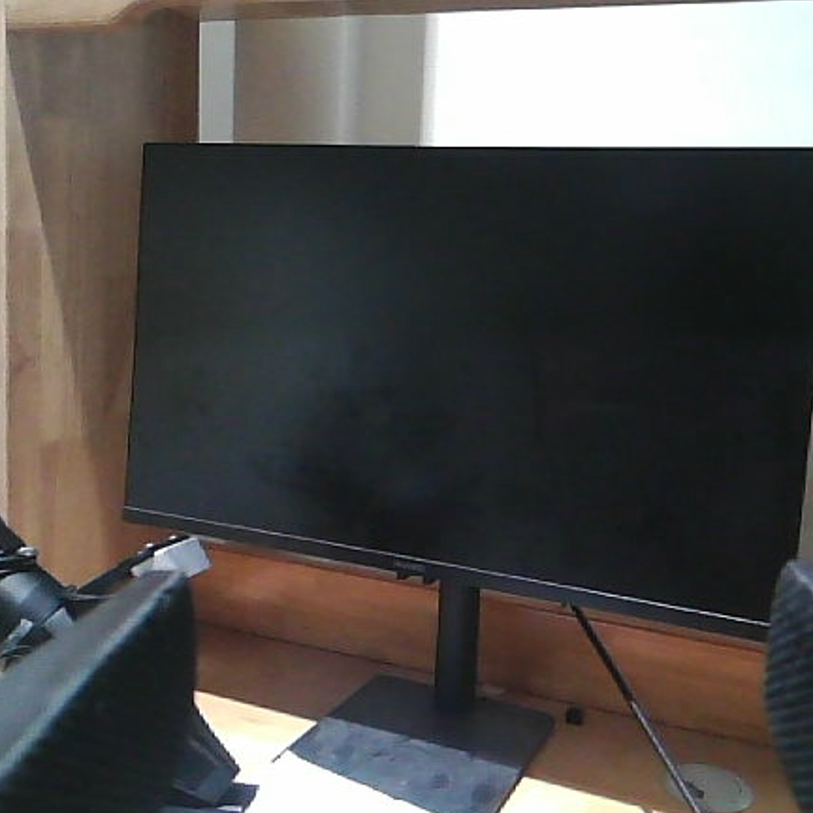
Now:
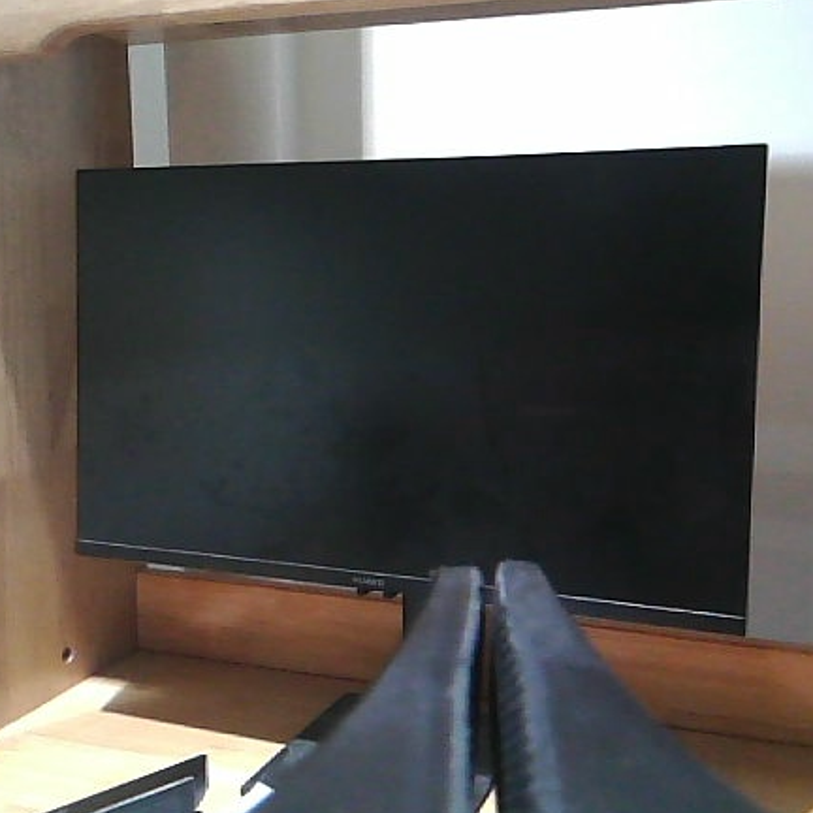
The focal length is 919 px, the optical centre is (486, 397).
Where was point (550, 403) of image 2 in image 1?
[599, 399]
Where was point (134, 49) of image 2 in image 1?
[205, 26]
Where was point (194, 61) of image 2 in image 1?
[263, 40]
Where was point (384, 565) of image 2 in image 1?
[424, 551]
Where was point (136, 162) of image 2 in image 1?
[201, 138]
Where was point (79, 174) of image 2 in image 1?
[147, 147]
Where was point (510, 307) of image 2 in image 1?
[565, 301]
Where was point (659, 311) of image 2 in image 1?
[716, 312]
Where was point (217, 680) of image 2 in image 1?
[251, 653]
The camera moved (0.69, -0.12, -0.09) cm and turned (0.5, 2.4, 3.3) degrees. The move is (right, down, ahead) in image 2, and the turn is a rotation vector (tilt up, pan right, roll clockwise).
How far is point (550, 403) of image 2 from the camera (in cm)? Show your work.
In image 1: (599, 399)
Lens distortion: small
With the camera's turn undone = (599, 399) rotated by (-0.5, -2.4, -3.3) degrees = (560, 402)
Shift in x = 560 - 550 = 10 px
Pixels from centre = 560 - 486 = 74 px
Depth = (focal length * move right - pixels from centre * move ahead) / shift = (919 * 0.69 - 74 * (-0.09)) / 10 = (634.11 - (-6.66)) / 10 = 640.77 / 10 = 64.1 cm
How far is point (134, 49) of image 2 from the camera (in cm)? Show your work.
In image 1: (205, 26)
Lens distortion: small
With the camera's turn undone = (205, 26) rotated by (-0.5, -2.4, -3.3) degrees = (142, 48)
Shift in x = 142 - 134 = 8 px, too small to triangulate
Depth: about 91.2 cm
